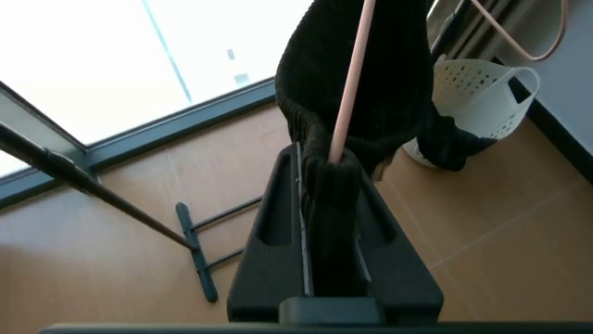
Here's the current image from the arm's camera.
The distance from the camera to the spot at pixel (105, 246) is 1.19 metres.
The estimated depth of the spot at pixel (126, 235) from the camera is 1.21 metres.
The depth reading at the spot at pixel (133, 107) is 1.29 metres.
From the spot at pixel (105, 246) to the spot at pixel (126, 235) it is 0.09 metres.
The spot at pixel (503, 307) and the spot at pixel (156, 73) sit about 1.63 metres from each other.
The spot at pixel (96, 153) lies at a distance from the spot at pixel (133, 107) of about 0.27 metres.
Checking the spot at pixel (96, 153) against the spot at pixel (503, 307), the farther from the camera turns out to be the spot at pixel (96, 153).
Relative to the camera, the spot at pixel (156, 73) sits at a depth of 1.20 metres.
